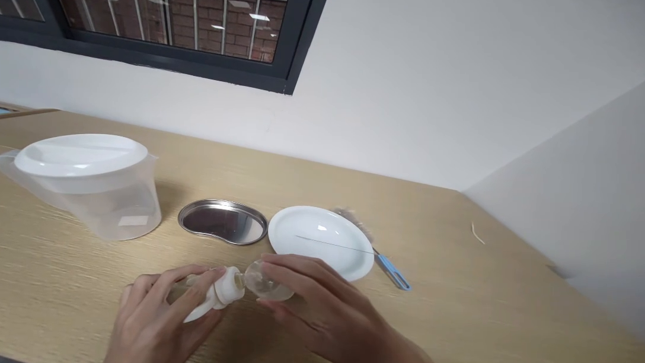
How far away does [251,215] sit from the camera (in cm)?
39.3

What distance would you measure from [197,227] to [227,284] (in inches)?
17.32

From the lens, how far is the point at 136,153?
0.594 ft

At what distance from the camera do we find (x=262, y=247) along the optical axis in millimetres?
343

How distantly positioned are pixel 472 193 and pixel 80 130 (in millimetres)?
1736

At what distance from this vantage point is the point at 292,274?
0.511ft

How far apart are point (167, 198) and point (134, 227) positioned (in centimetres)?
12.3

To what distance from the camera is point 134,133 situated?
510 mm

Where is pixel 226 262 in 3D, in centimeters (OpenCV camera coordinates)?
(-16.1, 18.9, 28.1)

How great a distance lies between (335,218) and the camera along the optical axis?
419 millimetres

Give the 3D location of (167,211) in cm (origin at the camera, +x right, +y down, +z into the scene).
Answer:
(-34.4, 9.1, 32.9)

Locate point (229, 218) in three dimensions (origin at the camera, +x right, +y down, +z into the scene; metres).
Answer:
(-0.309, 0.168, 0.565)

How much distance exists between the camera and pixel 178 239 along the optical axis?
28.1cm

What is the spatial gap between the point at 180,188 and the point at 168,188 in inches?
1.33

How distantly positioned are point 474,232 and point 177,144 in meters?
0.999

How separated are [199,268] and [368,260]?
284mm

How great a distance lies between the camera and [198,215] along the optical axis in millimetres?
490

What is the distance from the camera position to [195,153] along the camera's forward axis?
51.9 centimetres
